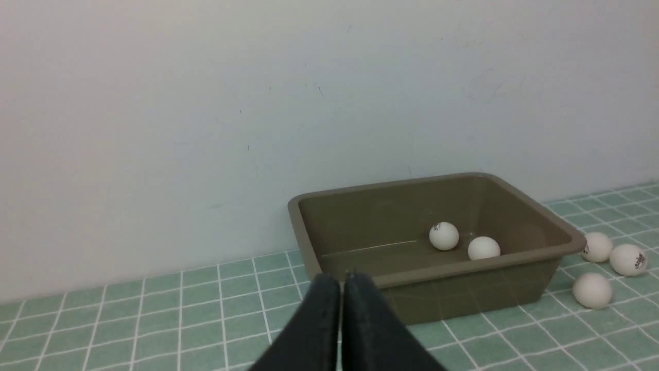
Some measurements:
Please tell me the depth of the box located at (309, 247) as seen from the camera. In cm, please.
50.4 cm
I need to know if the spot at pixel (498, 280) is closer than 68 cm to the camera. Return a boolean.
true
What depth would a depth sensor at the camera report for the spot at pixel (189, 337)? In cm, please.
51.7 cm
Find the depth of the spot at pixel (86, 334). In cm, please.
52.8 cm
